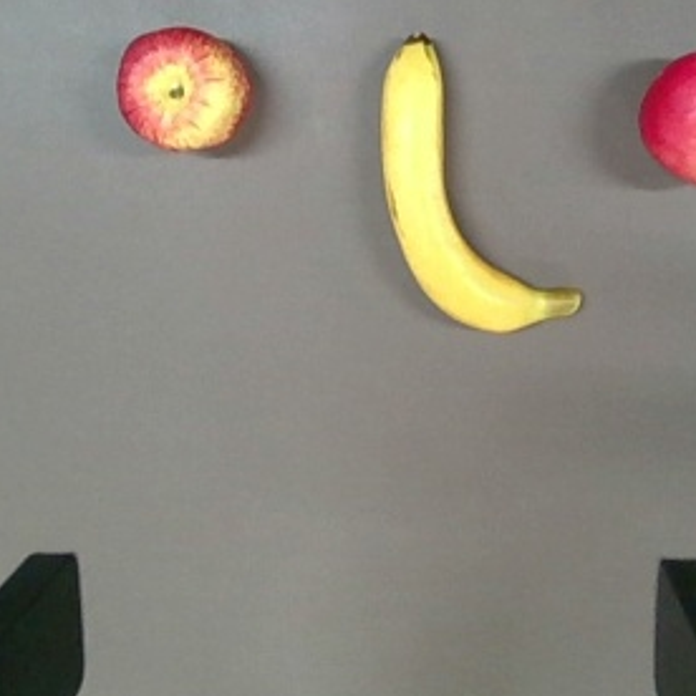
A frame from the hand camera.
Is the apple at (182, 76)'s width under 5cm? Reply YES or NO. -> NO
